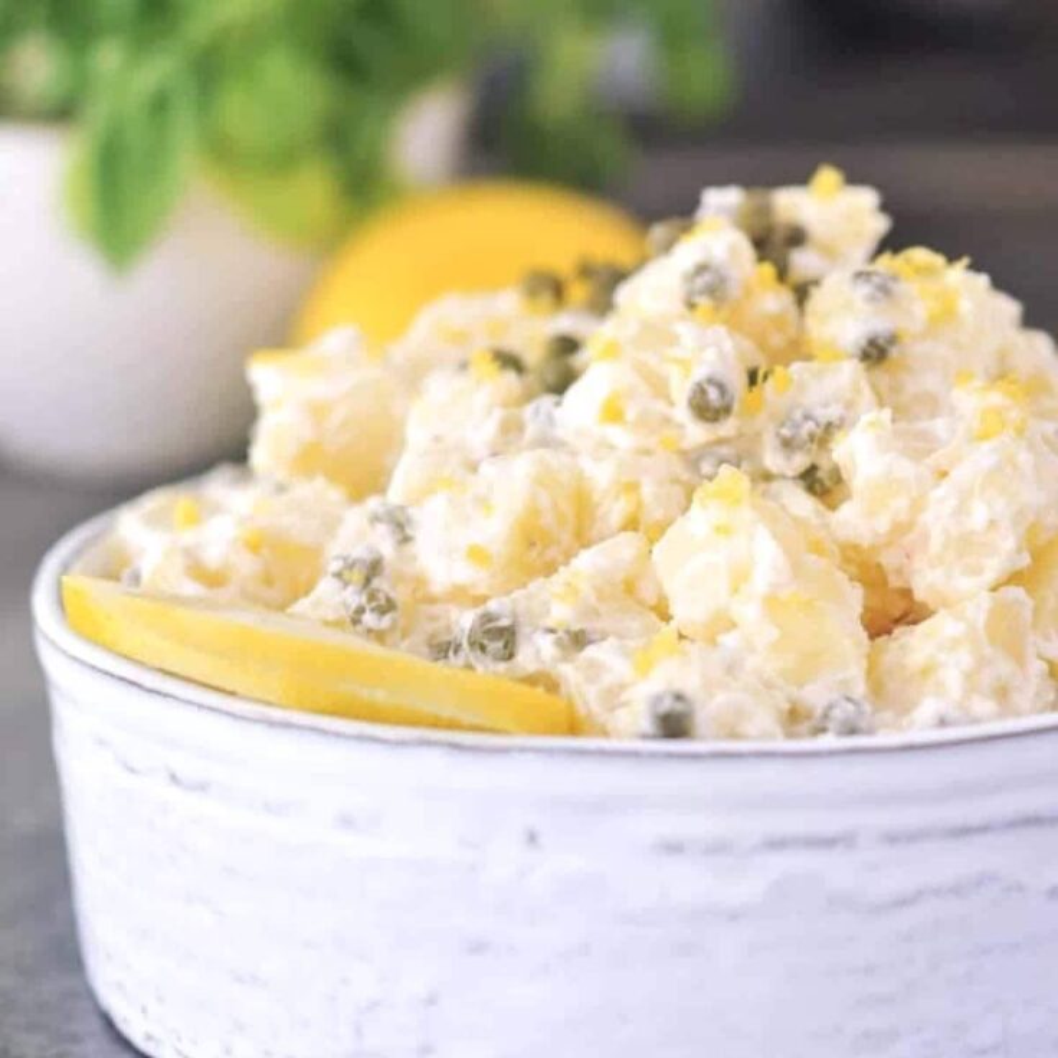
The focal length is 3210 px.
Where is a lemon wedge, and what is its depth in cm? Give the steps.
Location: (300, 661)
Endpoints: (66, 609), (572, 726)
Apparent size = √((572 - 66)² + (726 - 609)²) = 519 px
True size ≈ 6.3 cm
Distance = focal length × true size / apparent size = 3210 × 6.3 / 519 = 39.0 cm
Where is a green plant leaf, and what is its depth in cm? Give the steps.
Location: (133, 153)
Endpoints: (108, 259), (157, 56)
Apparent size = √((157 - 108)² + (259 - 56)²) = 209 px
True size ≈ 4.1 cm
Distance = focal length × true size / apparent size = 3210 × 4.1 / 209 = 63.0 cm
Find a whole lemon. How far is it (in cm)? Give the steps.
Location: (461, 252)
Endpoints: (308, 295), (622, 212)
Apparent size = √((622 - 308)² + (295 - 212)²) = 325 px
True size ≈ 6.5 cm
Distance = focal length × true size / apparent size = 3210 × 6.5 / 325 = 64.2 cm
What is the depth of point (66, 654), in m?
0.405
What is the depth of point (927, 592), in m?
0.394
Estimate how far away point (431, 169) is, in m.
0.691
